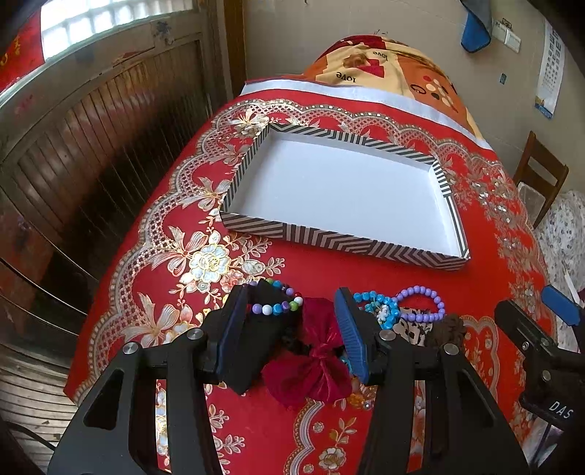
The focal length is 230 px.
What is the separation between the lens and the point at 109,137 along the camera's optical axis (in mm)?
294

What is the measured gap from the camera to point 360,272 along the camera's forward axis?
25.6 cm

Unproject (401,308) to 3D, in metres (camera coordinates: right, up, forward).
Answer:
(0.127, -0.078, 0.225)

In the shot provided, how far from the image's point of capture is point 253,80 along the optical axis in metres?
0.47

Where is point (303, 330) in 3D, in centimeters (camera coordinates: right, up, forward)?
(1.4, -8.7, 20.4)

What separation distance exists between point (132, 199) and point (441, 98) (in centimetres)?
83.8

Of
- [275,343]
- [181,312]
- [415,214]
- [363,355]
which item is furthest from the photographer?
[415,214]

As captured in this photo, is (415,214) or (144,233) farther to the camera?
(415,214)

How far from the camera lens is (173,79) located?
0.41 m

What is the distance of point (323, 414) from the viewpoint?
0.555 ft

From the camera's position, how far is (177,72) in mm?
410

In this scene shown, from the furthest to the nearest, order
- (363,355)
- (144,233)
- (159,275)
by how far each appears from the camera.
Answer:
(144,233), (159,275), (363,355)

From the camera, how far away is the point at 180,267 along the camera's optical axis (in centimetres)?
25.3

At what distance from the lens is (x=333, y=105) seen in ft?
1.42

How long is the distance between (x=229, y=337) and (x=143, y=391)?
41mm

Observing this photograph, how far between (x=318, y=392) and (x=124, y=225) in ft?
1.57

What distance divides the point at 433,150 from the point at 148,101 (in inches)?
25.71

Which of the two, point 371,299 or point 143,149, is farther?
point 143,149

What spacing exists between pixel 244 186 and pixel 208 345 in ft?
0.87

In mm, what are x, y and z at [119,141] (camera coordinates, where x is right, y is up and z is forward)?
(-341, 195, 324)

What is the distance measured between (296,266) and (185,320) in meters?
0.14

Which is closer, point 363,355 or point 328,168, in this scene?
point 363,355

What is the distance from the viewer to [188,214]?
298 mm
